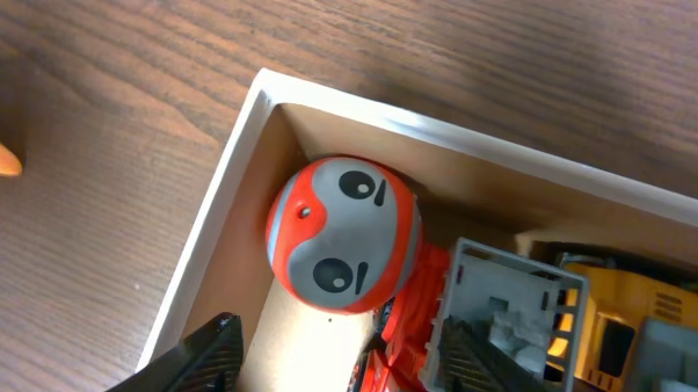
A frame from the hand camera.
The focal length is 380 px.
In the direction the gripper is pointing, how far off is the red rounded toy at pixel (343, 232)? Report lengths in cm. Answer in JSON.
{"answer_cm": 3.1}
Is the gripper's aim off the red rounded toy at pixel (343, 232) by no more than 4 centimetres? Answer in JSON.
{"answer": true}
